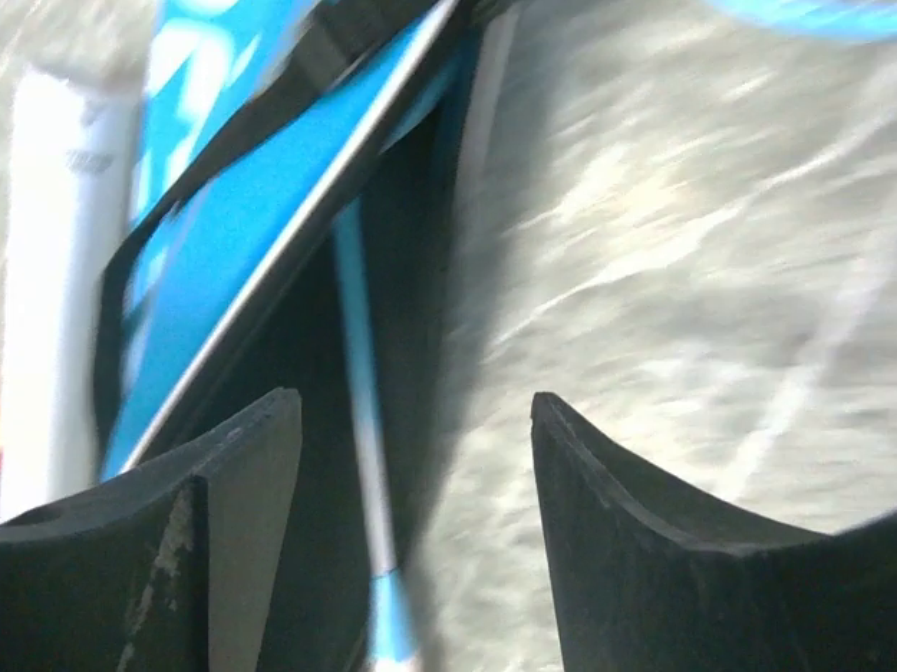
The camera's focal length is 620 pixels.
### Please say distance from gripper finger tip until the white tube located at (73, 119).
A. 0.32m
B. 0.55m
A

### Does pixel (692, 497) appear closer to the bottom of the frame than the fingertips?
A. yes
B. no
A

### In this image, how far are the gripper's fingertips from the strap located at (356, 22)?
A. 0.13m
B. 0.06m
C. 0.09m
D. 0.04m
A

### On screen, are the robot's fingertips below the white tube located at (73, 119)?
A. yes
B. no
A

